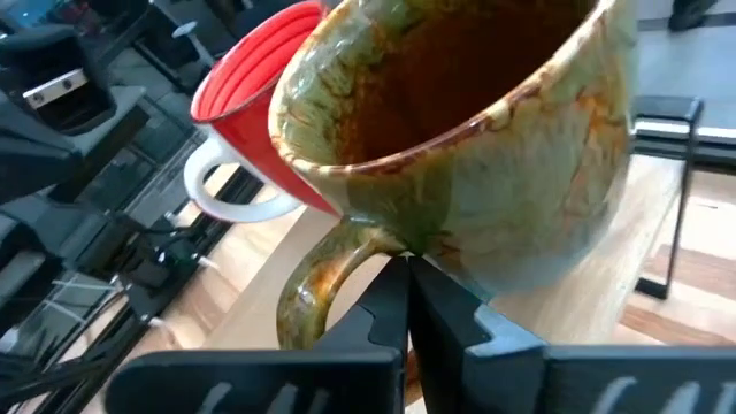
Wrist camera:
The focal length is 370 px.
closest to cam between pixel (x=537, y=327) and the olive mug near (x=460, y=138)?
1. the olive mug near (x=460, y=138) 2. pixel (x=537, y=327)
1
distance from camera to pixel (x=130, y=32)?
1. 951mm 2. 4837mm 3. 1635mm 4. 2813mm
4
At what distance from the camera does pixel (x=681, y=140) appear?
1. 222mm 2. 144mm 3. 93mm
2
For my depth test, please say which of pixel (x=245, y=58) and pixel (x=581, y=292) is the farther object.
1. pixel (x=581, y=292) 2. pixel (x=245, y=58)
2
